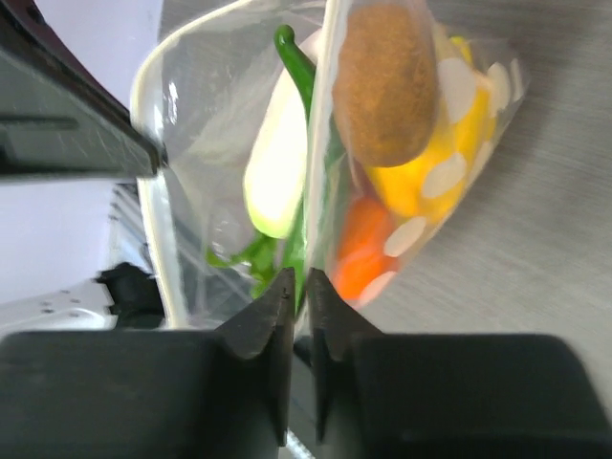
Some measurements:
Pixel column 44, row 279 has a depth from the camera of 74.7cm.
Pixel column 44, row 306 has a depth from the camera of 42.7cm.
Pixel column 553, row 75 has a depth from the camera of 27.1cm.
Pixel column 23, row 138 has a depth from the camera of 15.7cm.
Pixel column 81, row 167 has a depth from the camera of 16.1cm.
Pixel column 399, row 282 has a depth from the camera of 37.1cm.
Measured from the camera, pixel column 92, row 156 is 15.8cm away.
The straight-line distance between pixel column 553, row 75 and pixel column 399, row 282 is 21.3cm.
